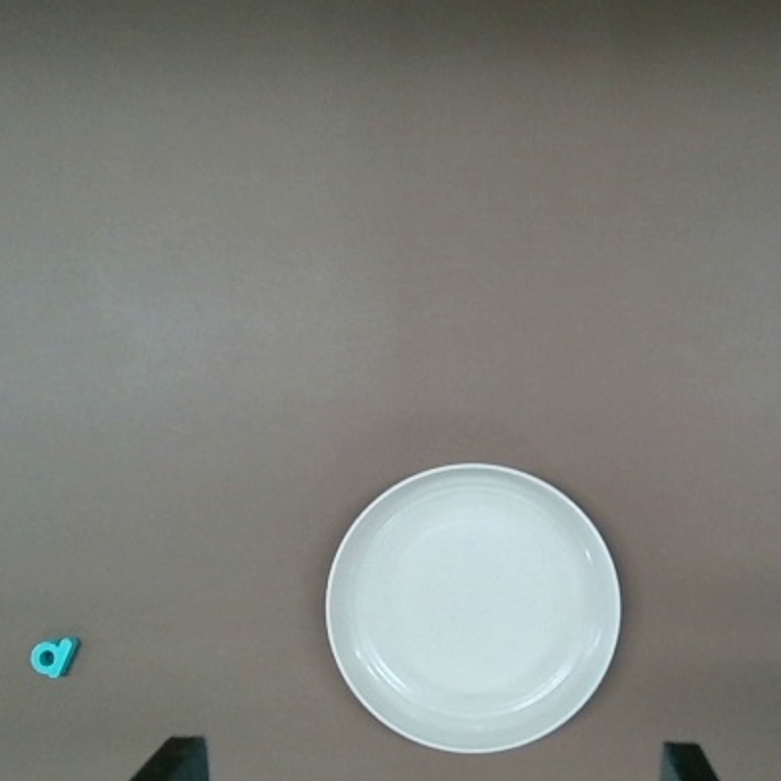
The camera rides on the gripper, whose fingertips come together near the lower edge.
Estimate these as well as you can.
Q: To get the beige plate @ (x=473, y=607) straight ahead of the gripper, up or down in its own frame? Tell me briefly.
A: Go down.
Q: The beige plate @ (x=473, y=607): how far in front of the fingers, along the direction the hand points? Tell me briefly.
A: Something like 363 mm.
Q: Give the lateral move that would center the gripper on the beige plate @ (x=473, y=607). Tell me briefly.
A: It comes to 2 mm to the right.
